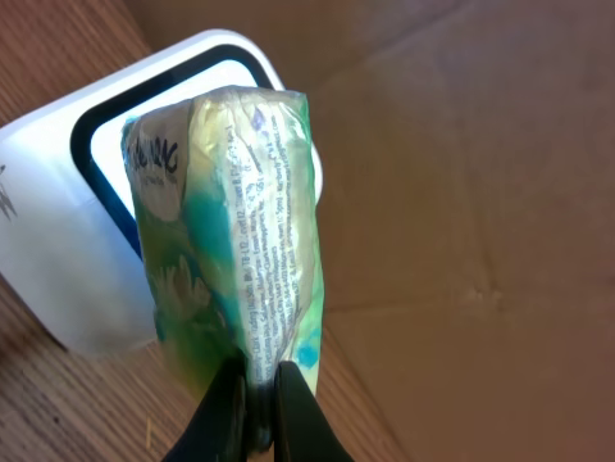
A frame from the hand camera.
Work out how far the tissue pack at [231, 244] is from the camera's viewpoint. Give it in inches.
3 in.
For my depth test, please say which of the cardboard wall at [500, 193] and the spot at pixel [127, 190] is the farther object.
The cardboard wall at [500, 193].
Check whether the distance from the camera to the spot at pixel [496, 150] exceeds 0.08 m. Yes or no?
Yes.
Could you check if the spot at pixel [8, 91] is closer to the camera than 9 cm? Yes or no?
No.
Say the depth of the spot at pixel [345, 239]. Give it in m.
0.26 m.
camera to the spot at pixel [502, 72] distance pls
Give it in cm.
18 cm.
